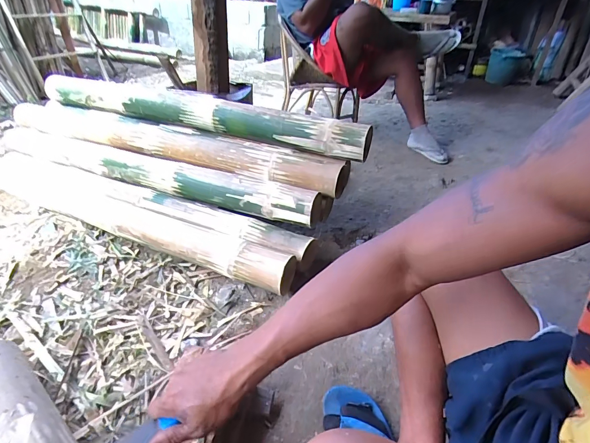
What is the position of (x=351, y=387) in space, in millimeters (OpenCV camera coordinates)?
(109, 322, 684)

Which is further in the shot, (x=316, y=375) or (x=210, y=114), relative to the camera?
(x=210, y=114)

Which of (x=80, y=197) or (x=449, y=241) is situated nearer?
(x=449, y=241)

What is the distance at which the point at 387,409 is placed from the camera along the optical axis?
0.683 m

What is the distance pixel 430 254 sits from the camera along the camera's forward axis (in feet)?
1.066

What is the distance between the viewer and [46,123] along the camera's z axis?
1.522 m

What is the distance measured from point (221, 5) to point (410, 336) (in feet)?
3.899

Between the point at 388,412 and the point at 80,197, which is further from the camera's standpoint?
the point at 80,197

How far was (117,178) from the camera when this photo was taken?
1256 millimetres

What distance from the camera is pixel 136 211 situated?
3.659ft

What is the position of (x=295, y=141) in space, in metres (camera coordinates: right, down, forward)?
(0.001, -0.251, 1.115)

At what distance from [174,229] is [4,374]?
552mm

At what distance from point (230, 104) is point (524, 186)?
1072 millimetres

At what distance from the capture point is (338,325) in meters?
0.384

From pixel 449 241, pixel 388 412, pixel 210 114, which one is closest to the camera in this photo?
pixel 449 241

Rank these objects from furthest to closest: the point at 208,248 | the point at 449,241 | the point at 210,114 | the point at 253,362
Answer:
the point at 210,114, the point at 208,248, the point at 253,362, the point at 449,241

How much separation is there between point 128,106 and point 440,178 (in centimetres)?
134.3

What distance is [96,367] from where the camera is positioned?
74.0cm

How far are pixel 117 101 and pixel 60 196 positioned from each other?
42.2cm

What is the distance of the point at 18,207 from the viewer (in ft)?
4.551

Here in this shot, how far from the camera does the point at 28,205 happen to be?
136.5cm

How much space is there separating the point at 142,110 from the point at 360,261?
1.241m

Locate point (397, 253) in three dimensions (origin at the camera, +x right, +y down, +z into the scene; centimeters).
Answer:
(10.8, 3.3, 37.0)
